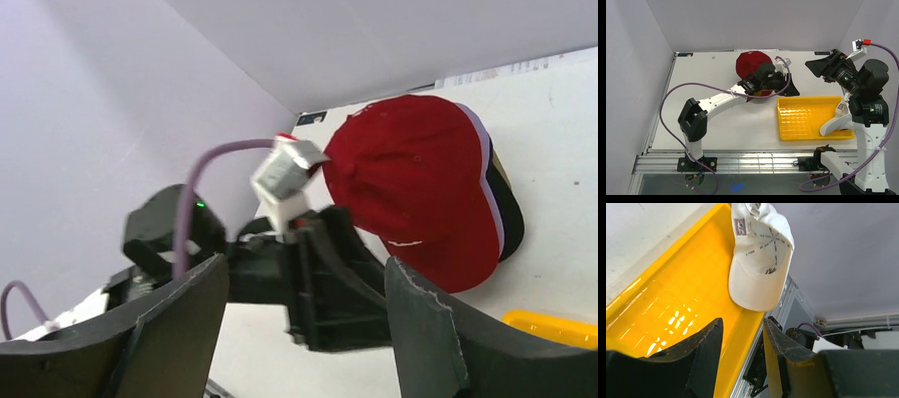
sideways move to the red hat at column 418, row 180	right by 10.7 cm
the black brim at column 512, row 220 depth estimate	49.9 cm
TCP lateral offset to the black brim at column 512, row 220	right by 24.6 cm
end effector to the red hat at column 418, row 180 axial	21.9 cm
